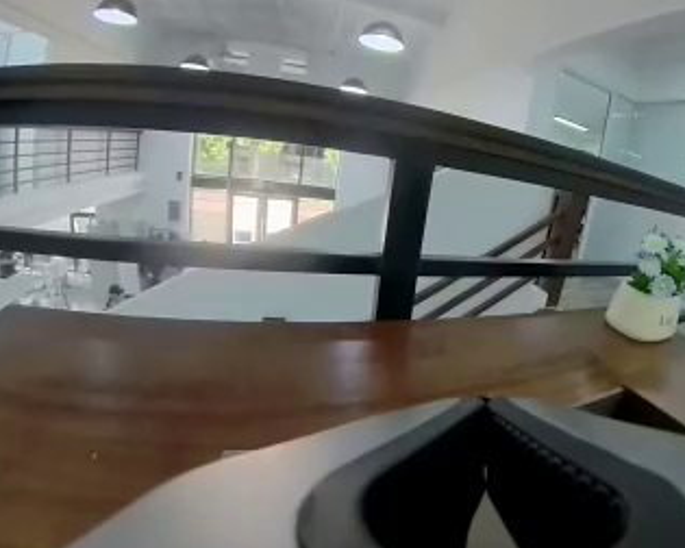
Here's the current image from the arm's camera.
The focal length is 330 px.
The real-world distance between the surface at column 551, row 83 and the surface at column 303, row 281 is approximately 10.8 feet.
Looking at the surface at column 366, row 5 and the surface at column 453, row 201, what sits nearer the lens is the surface at column 453, row 201.
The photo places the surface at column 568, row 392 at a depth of 0.9 feet.
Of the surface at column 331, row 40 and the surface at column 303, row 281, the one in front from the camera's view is the surface at column 303, row 281.
